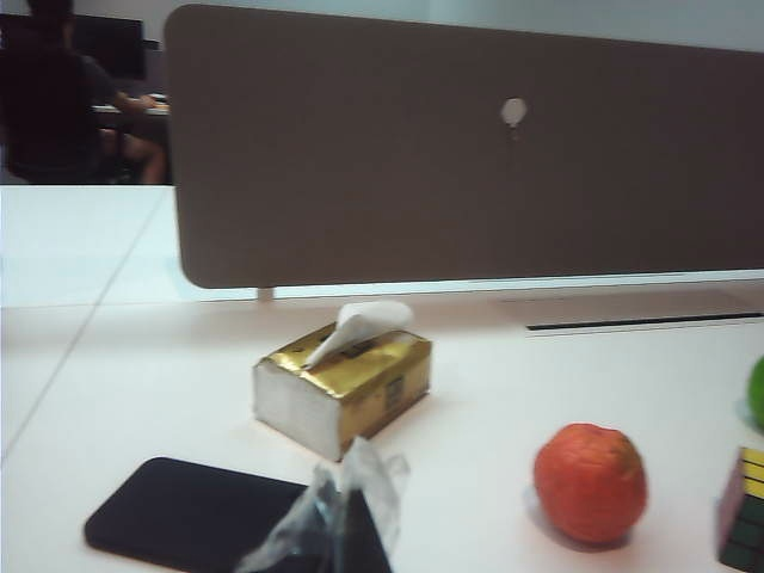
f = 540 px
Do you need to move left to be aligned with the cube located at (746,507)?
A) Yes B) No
B)

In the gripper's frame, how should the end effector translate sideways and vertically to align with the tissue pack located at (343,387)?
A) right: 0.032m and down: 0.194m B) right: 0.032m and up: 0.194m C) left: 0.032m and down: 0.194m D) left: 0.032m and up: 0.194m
C)

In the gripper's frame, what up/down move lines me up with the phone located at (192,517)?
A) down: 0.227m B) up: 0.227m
A)

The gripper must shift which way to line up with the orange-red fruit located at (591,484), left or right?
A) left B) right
B)

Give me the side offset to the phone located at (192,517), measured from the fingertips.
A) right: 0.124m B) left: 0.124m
B)

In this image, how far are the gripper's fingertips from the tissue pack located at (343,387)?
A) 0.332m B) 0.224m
A)

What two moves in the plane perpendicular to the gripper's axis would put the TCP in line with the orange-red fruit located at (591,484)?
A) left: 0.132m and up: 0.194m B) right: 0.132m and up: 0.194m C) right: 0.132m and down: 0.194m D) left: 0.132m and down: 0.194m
C)

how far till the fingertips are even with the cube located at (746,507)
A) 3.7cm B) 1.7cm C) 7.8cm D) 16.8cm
D)

